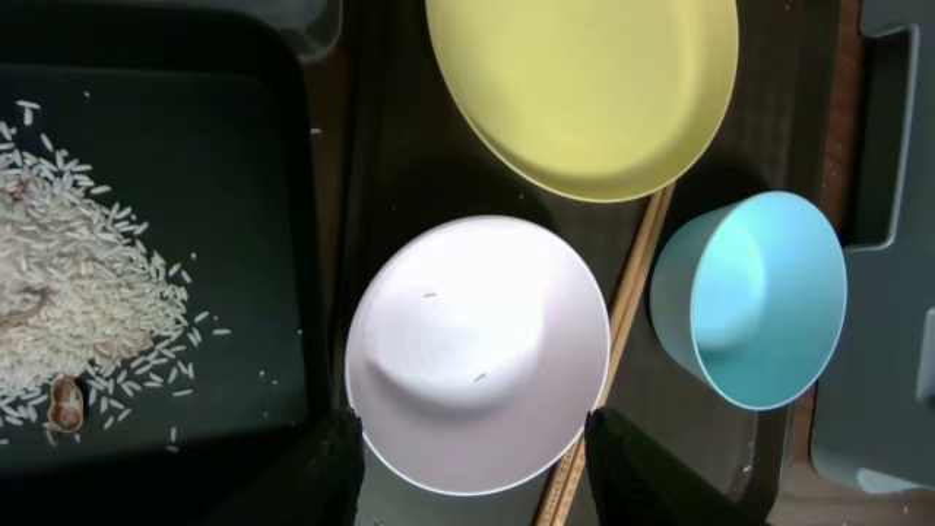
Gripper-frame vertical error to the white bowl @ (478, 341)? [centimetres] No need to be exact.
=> 7 cm down
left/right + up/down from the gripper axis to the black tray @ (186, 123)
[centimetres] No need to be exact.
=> 12 cm to the left / 4 cm up
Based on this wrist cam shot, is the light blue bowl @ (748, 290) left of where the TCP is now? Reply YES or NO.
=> NO
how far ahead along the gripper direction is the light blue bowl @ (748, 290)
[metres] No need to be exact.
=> 0.20 m
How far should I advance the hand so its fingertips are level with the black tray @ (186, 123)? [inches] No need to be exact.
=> 5 in
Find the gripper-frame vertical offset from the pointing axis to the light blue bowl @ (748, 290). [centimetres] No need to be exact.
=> 8 cm down
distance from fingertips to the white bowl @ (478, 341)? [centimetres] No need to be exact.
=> 15 cm
